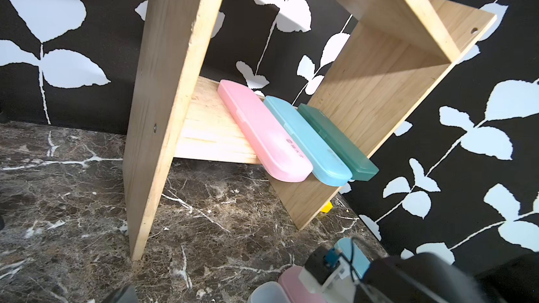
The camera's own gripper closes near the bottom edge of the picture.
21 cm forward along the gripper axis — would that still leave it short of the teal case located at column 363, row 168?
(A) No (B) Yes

B

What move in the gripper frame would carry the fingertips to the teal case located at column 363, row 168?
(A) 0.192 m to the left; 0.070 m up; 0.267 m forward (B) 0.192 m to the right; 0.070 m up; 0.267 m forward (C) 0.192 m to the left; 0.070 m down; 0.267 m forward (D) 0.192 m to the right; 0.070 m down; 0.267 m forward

D

